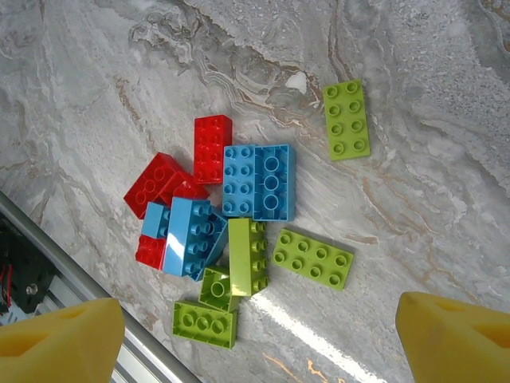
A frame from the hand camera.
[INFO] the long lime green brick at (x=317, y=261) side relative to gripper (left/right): right
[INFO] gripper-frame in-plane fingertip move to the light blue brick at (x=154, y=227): 95mm to the left / 83mm down
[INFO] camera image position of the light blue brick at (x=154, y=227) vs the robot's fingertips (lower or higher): higher
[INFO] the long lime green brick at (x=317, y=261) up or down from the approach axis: down
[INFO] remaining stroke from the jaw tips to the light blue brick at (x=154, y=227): 181mm
